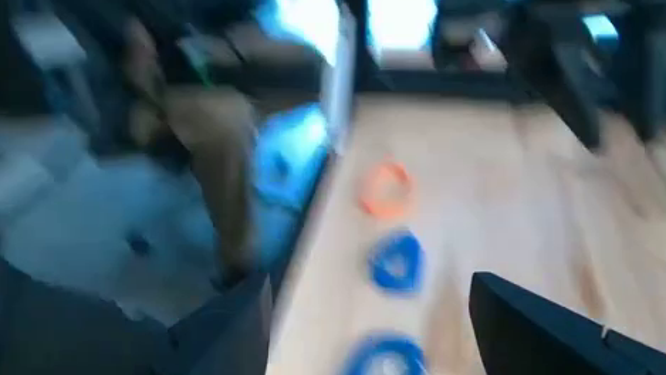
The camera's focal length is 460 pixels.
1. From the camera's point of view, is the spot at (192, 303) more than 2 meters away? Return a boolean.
false
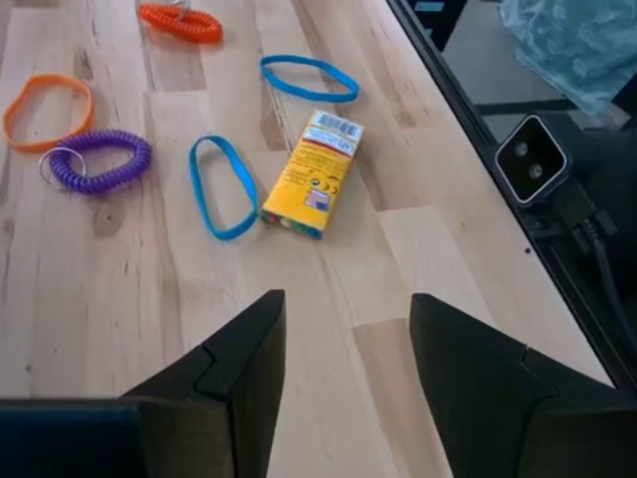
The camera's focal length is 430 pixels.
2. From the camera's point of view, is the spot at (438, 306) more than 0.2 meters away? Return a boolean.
false
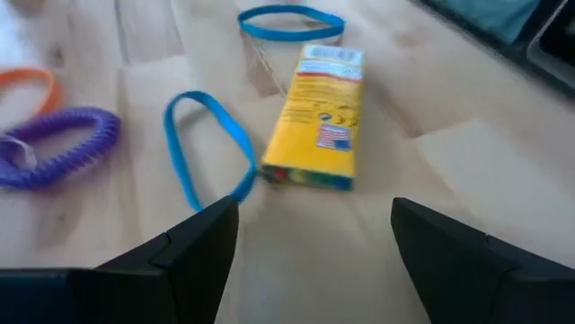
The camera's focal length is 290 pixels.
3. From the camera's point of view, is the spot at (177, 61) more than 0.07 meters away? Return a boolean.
true
